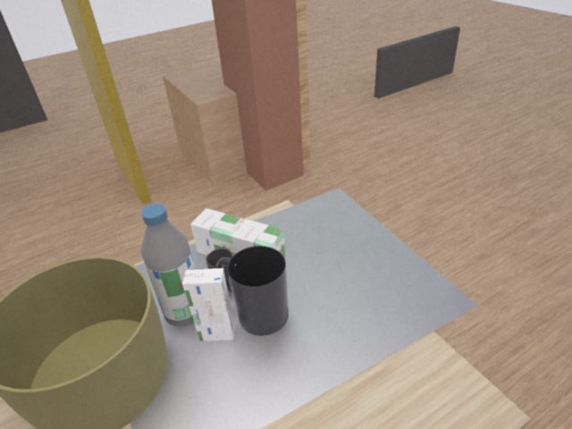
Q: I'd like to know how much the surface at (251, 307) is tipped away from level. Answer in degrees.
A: 89
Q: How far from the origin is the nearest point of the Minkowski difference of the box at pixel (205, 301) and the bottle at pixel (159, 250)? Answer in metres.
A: 0.016
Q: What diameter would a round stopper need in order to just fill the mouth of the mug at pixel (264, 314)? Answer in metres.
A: 0.077
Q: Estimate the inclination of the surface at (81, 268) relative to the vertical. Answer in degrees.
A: 0
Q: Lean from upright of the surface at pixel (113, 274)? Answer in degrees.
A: 1
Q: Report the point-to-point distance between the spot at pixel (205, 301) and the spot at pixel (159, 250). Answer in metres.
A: 0.087
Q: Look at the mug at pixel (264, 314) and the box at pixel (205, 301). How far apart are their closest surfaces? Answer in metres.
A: 0.006
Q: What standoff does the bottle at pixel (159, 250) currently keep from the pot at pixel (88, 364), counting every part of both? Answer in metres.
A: 0.014
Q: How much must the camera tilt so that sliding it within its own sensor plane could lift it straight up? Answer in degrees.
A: 38
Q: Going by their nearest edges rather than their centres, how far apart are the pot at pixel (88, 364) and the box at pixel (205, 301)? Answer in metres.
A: 0.038
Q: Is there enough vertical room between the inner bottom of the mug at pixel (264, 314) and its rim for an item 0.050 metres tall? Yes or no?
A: yes
